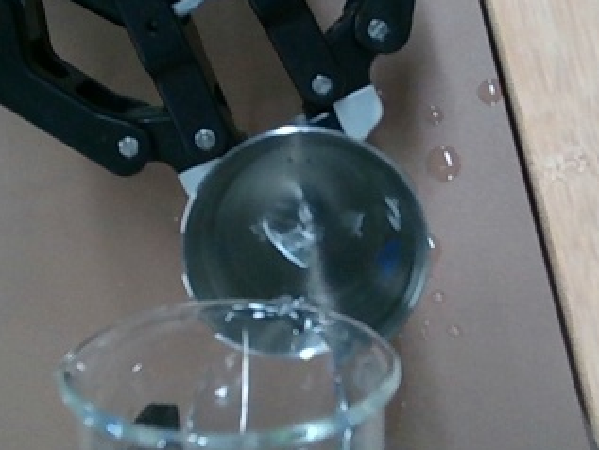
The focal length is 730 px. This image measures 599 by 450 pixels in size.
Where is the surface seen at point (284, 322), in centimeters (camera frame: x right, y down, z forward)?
(-0.3, 2.1, 15.8)

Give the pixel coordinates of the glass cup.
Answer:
(229, 447)

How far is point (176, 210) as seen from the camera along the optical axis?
28.2 cm

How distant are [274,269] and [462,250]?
11.2 cm

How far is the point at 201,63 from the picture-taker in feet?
0.566

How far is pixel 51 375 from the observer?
0.296 meters

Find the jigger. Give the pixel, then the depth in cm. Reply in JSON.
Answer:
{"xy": [305, 233], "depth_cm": 15.7}

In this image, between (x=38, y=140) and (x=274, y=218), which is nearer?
(x=274, y=218)

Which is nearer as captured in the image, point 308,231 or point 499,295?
point 308,231

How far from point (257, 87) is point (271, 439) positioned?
182 millimetres

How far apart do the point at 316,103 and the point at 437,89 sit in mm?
91

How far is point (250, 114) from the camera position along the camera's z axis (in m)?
0.274

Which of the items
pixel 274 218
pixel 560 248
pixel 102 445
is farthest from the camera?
pixel 560 248

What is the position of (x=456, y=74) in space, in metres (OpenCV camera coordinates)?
(0.055, -0.053, 0.253)

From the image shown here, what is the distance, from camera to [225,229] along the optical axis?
157mm

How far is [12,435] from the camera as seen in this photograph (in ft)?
0.986

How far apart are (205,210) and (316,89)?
0.143ft

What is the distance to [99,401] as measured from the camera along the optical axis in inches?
6.10

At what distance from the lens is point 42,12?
0.618ft
